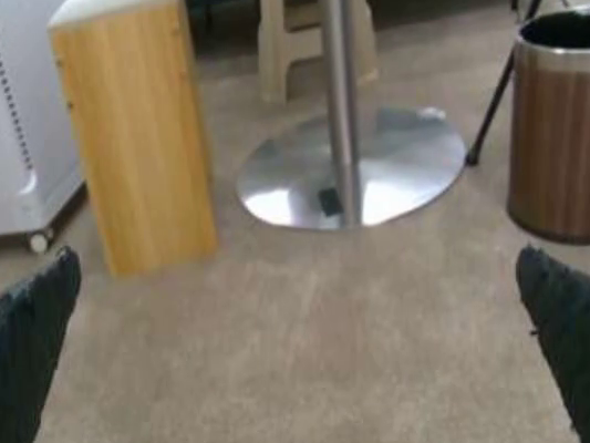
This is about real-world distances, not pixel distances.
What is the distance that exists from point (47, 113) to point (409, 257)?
34.00 inches

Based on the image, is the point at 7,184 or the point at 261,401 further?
the point at 7,184

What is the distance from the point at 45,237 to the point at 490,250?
97.2 cm

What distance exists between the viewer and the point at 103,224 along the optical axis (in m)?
1.055

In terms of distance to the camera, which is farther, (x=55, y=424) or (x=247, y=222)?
(x=247, y=222)

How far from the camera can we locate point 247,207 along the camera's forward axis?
1.221m

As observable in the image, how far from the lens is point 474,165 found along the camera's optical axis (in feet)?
3.942

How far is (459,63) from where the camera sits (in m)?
1.725

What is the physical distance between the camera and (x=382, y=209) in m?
1.106

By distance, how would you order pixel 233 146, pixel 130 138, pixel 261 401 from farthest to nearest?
pixel 233 146, pixel 130 138, pixel 261 401

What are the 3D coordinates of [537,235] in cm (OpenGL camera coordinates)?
(42.5, -1.9, -97.0)

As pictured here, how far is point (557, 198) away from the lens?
3.053ft

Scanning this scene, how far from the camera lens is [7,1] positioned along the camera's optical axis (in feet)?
3.640

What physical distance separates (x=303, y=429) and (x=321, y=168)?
0.663 metres

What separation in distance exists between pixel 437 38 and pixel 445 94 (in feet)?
1.511

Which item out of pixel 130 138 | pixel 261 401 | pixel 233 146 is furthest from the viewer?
pixel 233 146

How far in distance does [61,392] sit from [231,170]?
66.8 cm

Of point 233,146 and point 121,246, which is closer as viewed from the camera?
point 121,246

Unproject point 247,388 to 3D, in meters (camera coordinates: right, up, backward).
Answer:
(-0.073, -0.189, -0.797)

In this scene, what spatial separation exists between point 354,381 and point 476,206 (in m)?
0.449

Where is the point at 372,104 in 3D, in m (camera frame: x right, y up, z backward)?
(0.221, 0.254, -1.595)

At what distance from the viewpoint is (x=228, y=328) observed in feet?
2.982

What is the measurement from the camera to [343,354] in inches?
32.25
